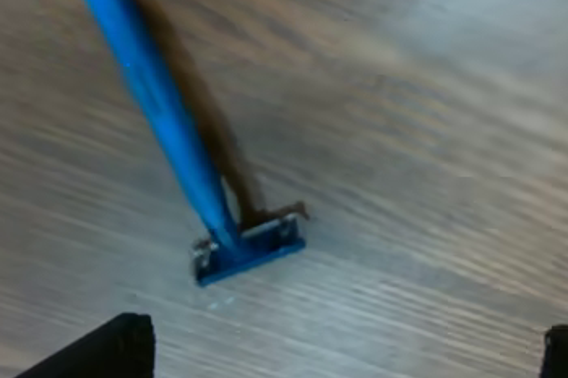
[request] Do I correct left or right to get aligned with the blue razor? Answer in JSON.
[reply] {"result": "left"}
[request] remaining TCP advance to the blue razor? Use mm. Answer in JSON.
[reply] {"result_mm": 68}
